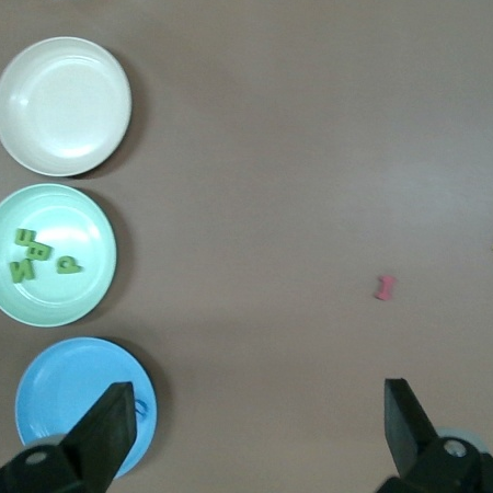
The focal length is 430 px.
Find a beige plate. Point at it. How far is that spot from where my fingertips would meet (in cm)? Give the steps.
Where the fingertips would meet: pixel (261, 386), depth ~ 16.4 cm
Beige plate: pixel (62, 106), depth ~ 61.1 cm
Forward = object depth - fingertip depth = 61.1 - 16.4 = 44.7 cm
Right of the fingertips ~ -31.8 cm
Down from the fingertips ~ -24.1 cm
Straight-line distance = sqrt(forward**2 + right**2 + down**2) = sqrt(44.7**2 + (-31.8)**2 + (-24.1)**2) = 59.9 cm
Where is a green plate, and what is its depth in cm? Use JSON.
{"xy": [2, 284], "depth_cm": 59.6}
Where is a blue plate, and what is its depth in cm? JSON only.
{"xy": [78, 397], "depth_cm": 59.7}
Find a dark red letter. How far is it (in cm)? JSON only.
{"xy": [385, 286], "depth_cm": 57.1}
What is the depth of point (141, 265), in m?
0.601
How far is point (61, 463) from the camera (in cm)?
10.0
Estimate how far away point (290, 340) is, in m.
0.582
